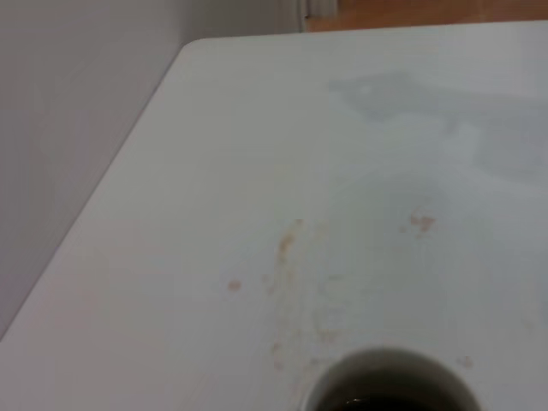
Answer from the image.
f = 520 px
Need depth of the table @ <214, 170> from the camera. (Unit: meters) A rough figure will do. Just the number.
0.50
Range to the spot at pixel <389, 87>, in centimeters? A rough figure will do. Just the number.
56
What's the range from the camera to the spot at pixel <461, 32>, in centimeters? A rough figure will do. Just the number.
62
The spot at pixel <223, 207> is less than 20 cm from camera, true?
nope
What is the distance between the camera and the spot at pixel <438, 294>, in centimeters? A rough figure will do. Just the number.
37
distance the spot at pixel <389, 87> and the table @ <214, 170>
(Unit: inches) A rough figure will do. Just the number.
8
